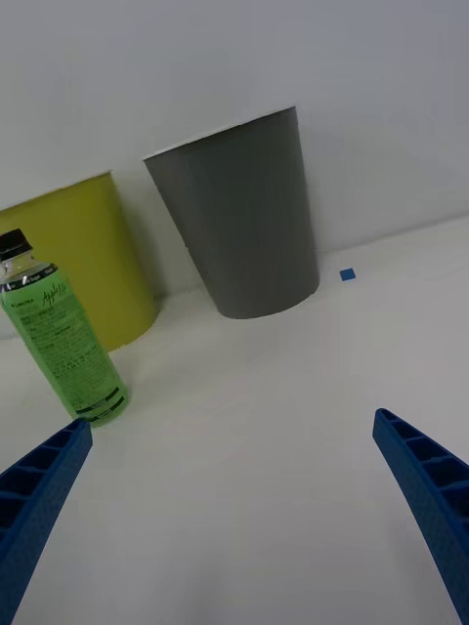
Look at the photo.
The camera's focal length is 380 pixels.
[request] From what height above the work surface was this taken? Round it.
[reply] Around 22 cm
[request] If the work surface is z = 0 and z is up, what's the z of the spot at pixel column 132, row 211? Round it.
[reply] Around 16 cm
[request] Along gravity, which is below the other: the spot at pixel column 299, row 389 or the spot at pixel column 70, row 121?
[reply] The spot at pixel column 299, row 389
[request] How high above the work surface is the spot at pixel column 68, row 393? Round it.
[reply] Around 5 cm
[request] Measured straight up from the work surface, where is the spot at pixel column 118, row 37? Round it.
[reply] Around 39 cm
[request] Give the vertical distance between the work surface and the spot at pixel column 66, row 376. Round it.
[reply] Around 7 cm
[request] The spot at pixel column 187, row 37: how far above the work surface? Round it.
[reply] Around 36 cm
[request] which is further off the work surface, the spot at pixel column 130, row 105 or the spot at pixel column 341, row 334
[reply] The spot at pixel column 130, row 105
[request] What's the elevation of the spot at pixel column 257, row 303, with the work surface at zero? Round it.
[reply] Around 2 cm
